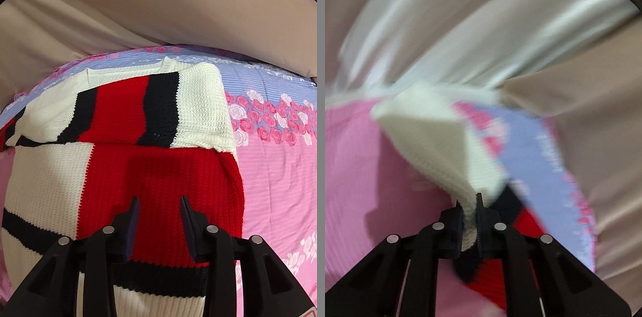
I'd like the distance from the camera to the knitted sweater @ (431, 141). Measure in centimetres.
Answer:
13 centimetres
Could you check which is nearer to the camera, the point at (478, 66) or the pink floral bedsheet @ (343, 176)?
Answer:
The pink floral bedsheet @ (343, 176)
Is it the case that the point at (489, 90) is closer to the camera than the point at (591, 163)? Return a boolean.
Answer:
True
Tell me the distance from the camera to the point at (494, 237). Measure in centimetres.
Answer:
7 centimetres
Is the point at (535, 230) nearer the camera than the point at (552, 154) is? Return a boolean.
Answer:
True
Are the camera and the point at (423, 238) more than 4 centimetres apart? Return a boolean.
Answer:
True
